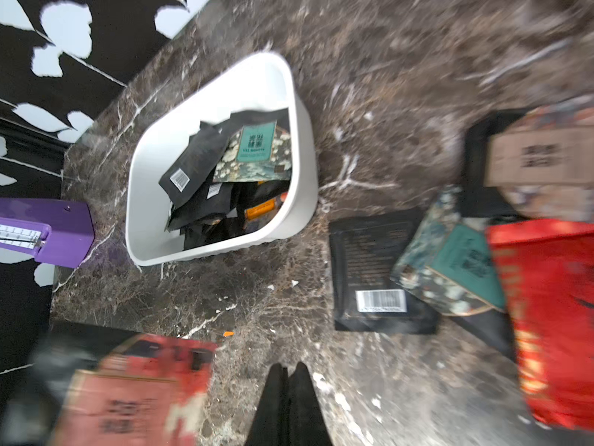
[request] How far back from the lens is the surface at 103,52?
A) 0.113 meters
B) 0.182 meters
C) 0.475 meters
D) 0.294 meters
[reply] C
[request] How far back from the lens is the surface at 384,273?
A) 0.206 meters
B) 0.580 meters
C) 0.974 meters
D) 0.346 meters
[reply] A
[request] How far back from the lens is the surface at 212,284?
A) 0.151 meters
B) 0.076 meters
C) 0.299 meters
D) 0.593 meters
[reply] C
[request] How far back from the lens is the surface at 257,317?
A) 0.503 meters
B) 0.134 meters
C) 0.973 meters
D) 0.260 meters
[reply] D
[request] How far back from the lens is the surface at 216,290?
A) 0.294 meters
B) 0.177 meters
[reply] A
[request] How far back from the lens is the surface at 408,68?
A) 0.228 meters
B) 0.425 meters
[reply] A
